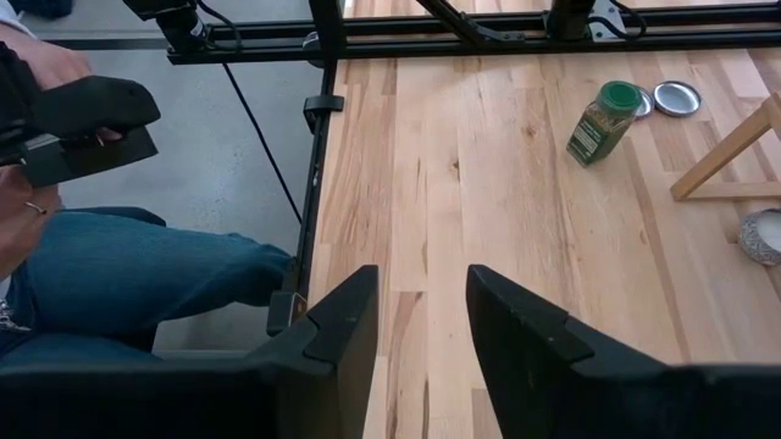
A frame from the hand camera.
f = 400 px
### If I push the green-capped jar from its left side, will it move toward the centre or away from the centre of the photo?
Away from the centre.

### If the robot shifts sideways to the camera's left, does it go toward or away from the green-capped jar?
Away from.

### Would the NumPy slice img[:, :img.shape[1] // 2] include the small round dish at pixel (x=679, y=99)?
No.

